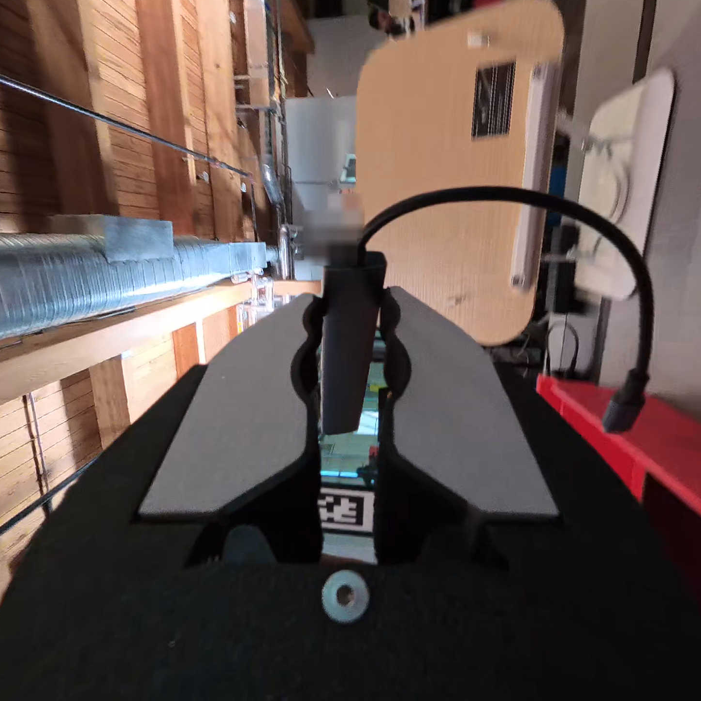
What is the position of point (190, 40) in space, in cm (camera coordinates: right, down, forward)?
(-191.7, -373.7, 441.8)

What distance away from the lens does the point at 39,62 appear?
259.5cm

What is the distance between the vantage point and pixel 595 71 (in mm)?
494

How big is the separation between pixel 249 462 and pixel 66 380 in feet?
12.285

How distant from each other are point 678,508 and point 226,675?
1.168ft

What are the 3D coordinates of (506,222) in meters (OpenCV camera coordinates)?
(0.167, -0.139, 0.405)

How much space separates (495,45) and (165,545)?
19.37 inches

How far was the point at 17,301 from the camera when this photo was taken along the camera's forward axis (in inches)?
68.36

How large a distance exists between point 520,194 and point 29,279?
2287 mm

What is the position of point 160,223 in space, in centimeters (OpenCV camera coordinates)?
(-132.2, -90.1, 265.9)

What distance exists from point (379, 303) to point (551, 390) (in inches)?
13.67

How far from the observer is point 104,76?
321.3 cm

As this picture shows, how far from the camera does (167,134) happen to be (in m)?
3.860

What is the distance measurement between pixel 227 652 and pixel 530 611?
0.036 meters

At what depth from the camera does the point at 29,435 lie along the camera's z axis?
2.797 meters

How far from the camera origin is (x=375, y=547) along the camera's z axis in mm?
522

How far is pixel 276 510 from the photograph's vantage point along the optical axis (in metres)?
0.071

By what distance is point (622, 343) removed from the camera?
43.9cm
